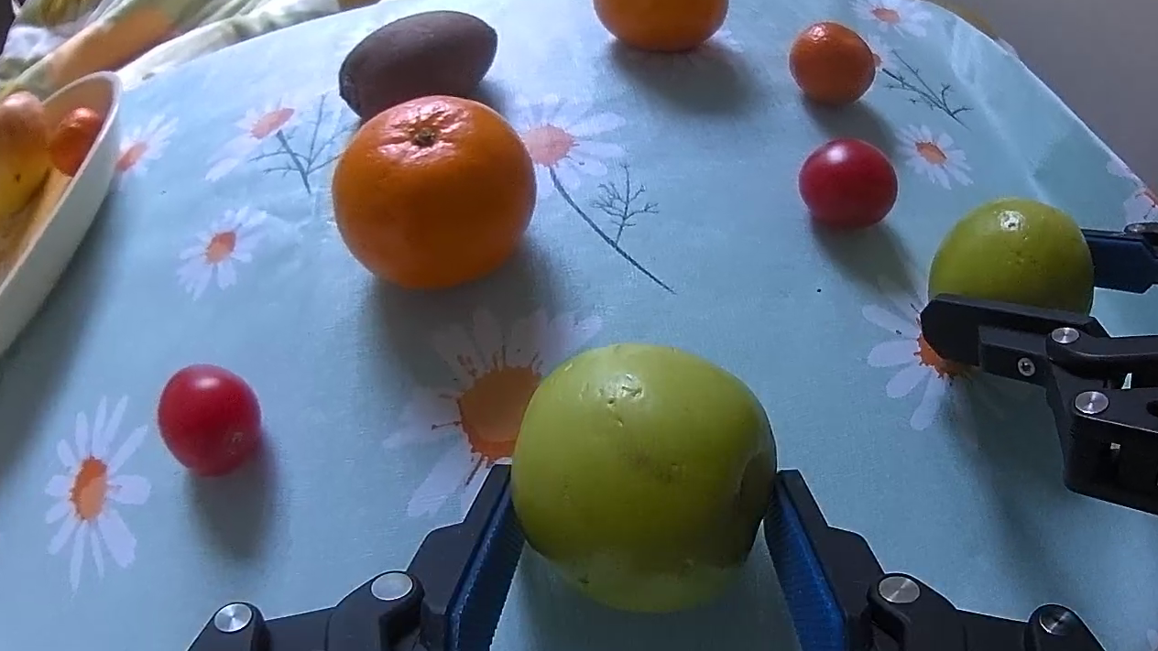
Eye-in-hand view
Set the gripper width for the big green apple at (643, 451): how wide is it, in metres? 0.047 metres
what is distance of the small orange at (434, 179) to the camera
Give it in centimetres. 12.8 centimetres
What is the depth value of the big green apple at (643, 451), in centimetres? 8.9 centimetres
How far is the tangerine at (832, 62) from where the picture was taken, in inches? 8.0 inches
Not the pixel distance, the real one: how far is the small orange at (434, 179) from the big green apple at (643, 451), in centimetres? 8.6 centimetres
